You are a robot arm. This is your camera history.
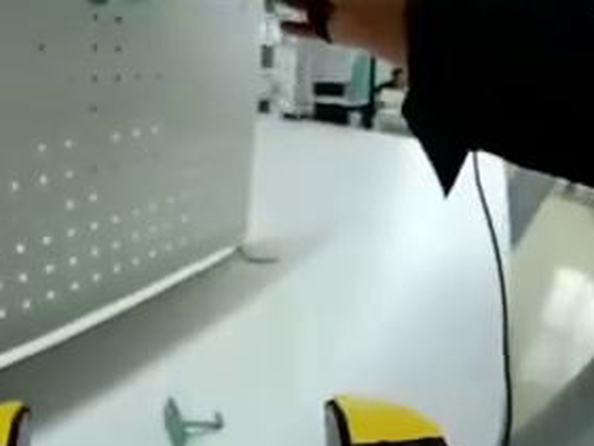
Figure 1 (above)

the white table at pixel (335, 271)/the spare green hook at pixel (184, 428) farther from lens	The white table
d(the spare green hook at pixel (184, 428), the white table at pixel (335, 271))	34cm
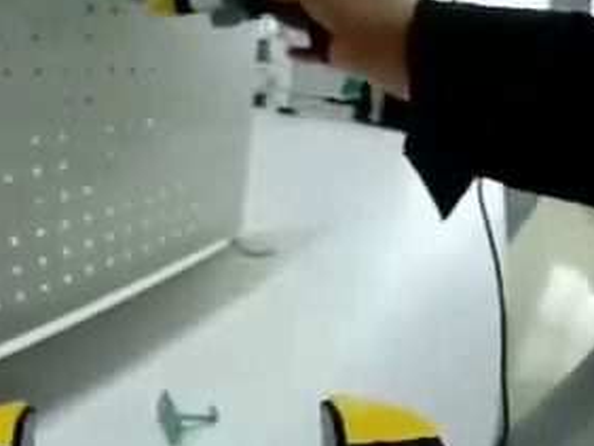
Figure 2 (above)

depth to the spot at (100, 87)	33cm
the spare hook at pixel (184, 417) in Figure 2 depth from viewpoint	29cm
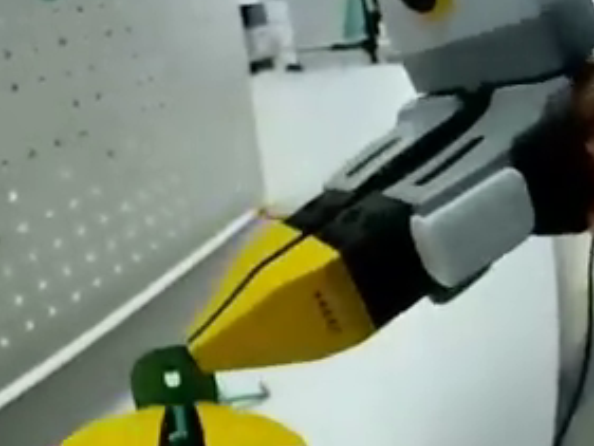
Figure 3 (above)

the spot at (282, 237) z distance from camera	14cm
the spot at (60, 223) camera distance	32cm
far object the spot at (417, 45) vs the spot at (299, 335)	The spot at (417, 45)
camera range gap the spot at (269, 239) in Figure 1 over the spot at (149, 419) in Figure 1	37cm
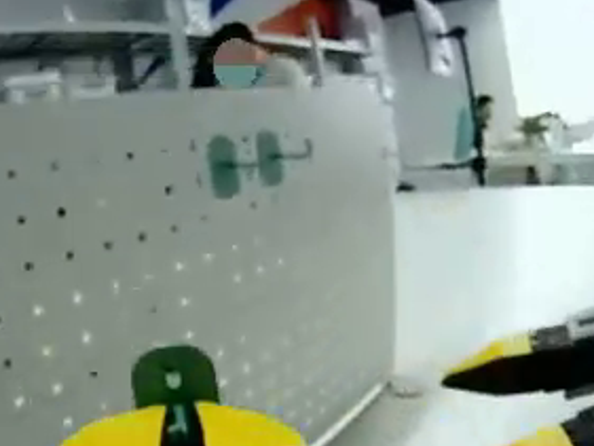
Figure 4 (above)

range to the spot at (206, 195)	31cm
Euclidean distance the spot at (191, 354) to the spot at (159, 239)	17cm
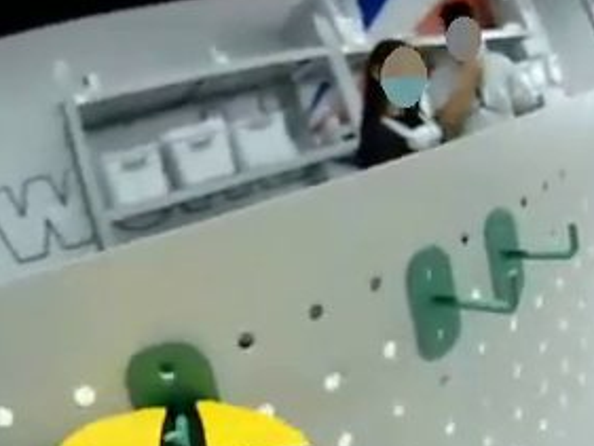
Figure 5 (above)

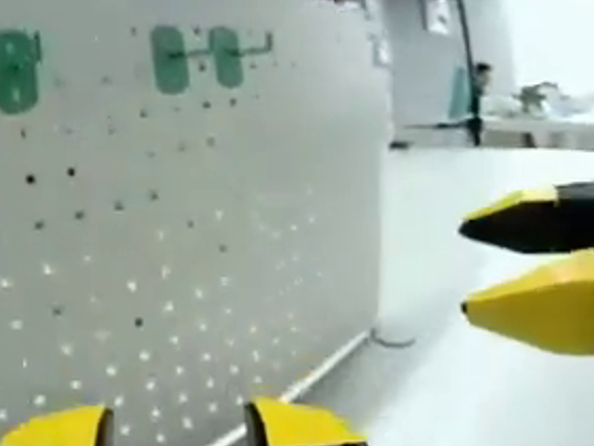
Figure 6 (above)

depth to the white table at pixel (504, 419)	35cm
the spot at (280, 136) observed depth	35cm
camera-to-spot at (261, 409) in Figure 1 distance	33cm
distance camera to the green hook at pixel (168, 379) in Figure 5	12cm
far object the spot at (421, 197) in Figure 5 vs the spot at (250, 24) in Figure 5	The spot at (250, 24) in Figure 5
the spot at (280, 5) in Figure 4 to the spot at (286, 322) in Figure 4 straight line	434cm
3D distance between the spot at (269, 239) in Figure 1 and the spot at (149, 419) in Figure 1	39cm
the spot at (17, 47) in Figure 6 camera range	18cm
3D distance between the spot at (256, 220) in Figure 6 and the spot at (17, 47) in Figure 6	21cm
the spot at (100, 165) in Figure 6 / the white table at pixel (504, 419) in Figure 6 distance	39cm
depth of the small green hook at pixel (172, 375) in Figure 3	12cm
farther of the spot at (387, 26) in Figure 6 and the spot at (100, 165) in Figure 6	The spot at (387, 26) in Figure 6
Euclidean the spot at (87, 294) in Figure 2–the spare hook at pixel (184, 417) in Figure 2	16cm
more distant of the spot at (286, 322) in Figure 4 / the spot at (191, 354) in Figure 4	The spot at (286, 322) in Figure 4
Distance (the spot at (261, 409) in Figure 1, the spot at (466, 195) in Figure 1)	90cm
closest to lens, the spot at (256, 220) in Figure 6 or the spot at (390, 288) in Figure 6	The spot at (256, 220) in Figure 6
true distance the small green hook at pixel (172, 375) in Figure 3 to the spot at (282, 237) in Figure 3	5cm
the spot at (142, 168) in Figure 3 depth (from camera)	40cm
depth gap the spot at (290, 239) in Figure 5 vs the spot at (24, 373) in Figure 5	4cm
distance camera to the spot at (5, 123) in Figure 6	19cm
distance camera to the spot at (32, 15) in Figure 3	27cm
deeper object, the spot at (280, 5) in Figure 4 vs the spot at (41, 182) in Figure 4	The spot at (280, 5) in Figure 4
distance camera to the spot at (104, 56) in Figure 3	34cm
